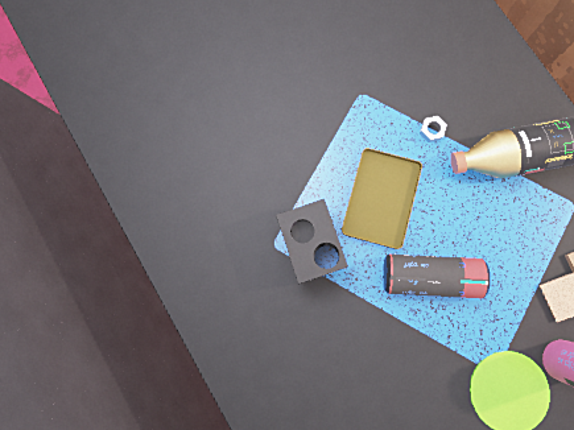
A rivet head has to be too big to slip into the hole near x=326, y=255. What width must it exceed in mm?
34 mm.
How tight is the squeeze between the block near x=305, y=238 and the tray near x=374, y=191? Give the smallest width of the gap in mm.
10 mm.
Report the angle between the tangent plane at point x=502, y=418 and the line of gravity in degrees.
90°.
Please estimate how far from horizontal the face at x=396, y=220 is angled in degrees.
0°.
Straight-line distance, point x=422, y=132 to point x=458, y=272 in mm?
206 mm.
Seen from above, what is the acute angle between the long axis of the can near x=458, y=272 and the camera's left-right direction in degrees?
3°.
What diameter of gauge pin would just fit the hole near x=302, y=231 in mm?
31 mm.
